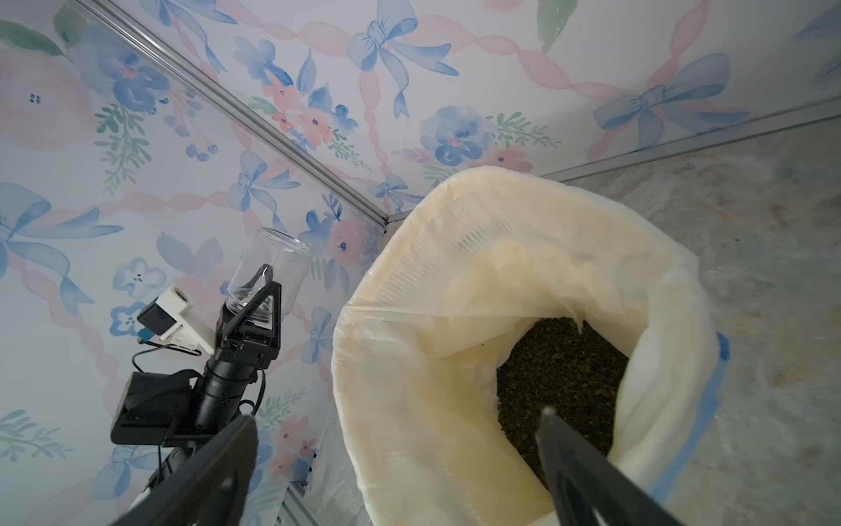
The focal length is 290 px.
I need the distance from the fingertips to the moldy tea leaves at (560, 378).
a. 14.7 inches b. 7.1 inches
a
